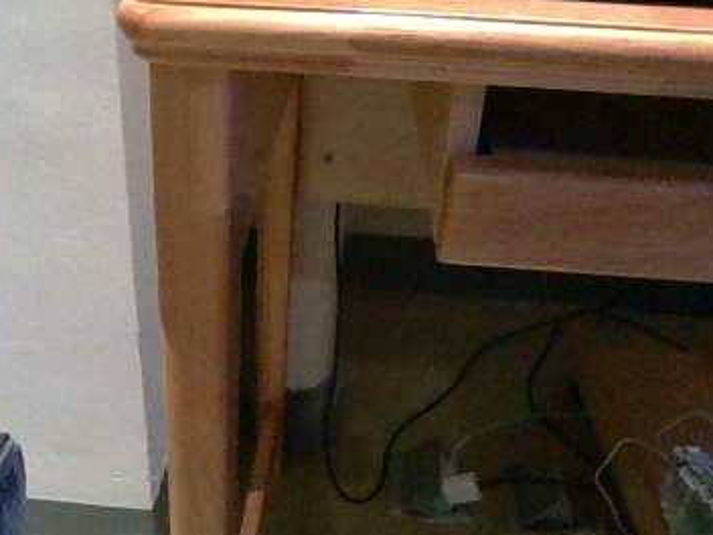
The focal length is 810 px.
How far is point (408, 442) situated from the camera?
3.943ft

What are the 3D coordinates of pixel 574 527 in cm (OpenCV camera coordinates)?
(28.6, 34.5, 108.9)

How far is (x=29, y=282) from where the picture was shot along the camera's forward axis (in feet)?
2.379

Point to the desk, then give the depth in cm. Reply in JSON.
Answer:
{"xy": [434, 17], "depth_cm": 31.8}

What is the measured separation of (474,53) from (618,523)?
0.925 metres

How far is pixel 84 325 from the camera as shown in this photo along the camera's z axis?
29.48 inches

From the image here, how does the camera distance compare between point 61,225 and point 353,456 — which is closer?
point 61,225

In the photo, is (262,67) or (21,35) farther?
(21,35)

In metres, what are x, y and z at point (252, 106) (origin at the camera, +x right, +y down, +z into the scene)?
(-0.052, -0.080, 0.402)

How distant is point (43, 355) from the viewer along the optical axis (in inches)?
30.22

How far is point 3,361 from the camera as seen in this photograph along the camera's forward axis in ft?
2.528

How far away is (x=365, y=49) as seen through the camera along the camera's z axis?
31.7 centimetres

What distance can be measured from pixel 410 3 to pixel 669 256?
161 mm

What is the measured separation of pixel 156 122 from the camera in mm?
351

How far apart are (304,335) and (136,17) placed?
0.740 meters

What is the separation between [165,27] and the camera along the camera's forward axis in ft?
1.050

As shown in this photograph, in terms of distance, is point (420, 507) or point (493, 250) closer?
point (493, 250)

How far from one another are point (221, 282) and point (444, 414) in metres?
0.923
